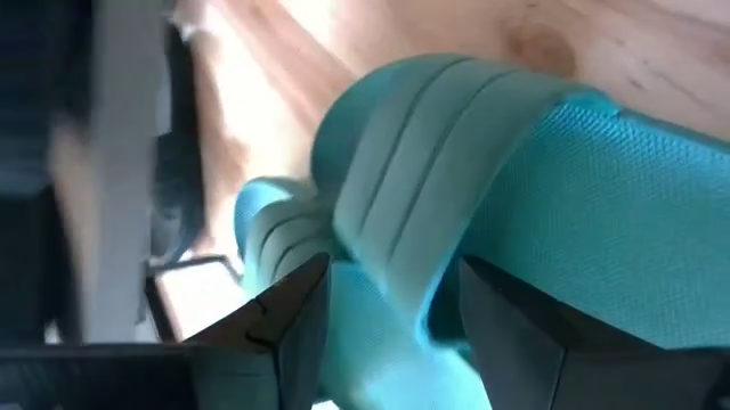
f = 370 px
Prompt: Camera-to-spot at pixel (527, 328) range (mm)?
Response: 69 mm

Prompt: Need depth of the spot at pixel (527, 342) from the camera. In mm, please.
Response: 69 mm

Prompt: From where the camera stands, is the spot at pixel (303, 313) or the spot at pixel (283, 49) closer?
Response: The spot at pixel (303, 313)

Prompt: Find the distance between the spot at pixel (318, 286) and the spot at pixel (527, 328). In mm, please.
Response: 44 mm

Prompt: Is the camera closer to the spot at pixel (318, 286) than to the spot at pixel (215, 25)?
Response: Yes

Prompt: Tell me how far into the scene the spot at pixel (258, 122) sits, measured from the camera. In mm, please.
Response: 325 mm

Prompt: Find the distance between the spot at pixel (215, 25) and the spot at pixel (527, 342). In mm, please.
Response: 415 mm

Prompt: Please determine how far apart the spot at pixel (303, 313) and the spot at pixel (283, 49) are. In mm, please.
Response: 272 mm

